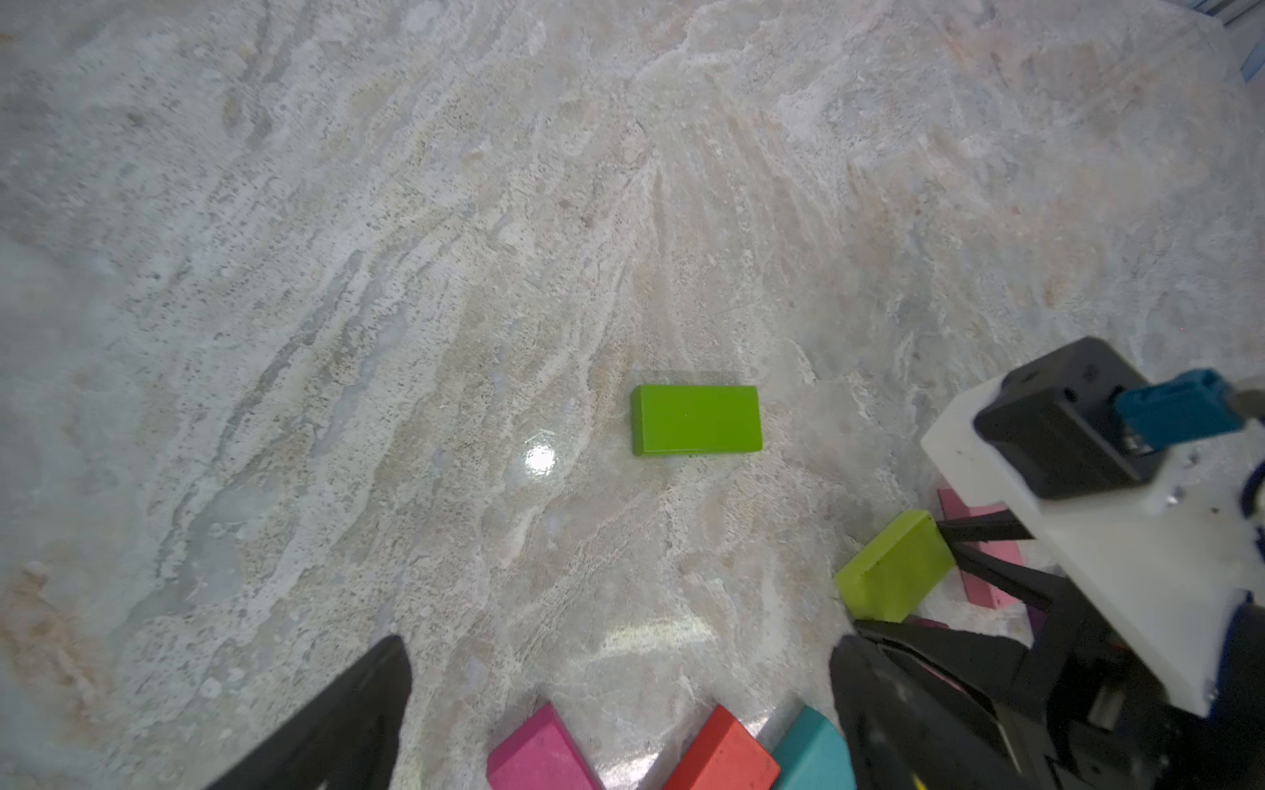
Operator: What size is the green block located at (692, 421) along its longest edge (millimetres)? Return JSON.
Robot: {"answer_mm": 62}
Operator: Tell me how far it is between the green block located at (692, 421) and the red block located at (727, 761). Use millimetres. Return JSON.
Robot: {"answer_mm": 131}
